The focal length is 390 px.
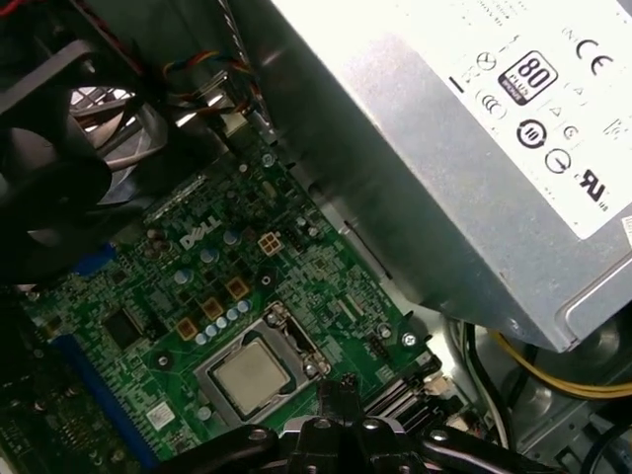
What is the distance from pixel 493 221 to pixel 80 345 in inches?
9.22

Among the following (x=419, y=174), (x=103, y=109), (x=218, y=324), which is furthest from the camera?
(x=218, y=324)

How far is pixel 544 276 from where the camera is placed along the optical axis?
84 millimetres

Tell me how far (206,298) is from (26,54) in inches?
6.04

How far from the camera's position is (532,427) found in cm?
22.6

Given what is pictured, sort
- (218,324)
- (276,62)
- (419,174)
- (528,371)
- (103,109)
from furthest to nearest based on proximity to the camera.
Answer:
(218,324), (528,371), (103,109), (276,62), (419,174)

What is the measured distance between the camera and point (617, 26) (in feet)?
0.289

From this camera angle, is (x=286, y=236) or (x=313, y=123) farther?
(x=286, y=236)

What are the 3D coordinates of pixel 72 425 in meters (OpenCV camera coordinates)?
(-0.117, 0.088, 0.187)

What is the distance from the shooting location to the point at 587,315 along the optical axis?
8.3 cm

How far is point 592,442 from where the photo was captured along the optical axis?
21.9 centimetres

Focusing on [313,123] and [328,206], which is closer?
[313,123]

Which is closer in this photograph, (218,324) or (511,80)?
(511,80)

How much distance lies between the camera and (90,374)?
219mm

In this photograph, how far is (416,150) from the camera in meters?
0.087

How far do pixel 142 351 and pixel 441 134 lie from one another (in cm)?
20.7

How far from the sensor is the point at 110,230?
0.180 meters

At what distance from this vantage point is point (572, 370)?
0.229m

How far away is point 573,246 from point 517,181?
1.8cm

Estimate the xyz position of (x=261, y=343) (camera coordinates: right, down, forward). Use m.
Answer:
(-0.030, 0.056, 0.219)

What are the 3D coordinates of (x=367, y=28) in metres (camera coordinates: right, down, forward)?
(0.012, -0.050, 0.090)

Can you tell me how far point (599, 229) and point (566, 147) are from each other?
0.019 metres

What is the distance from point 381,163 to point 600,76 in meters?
0.052
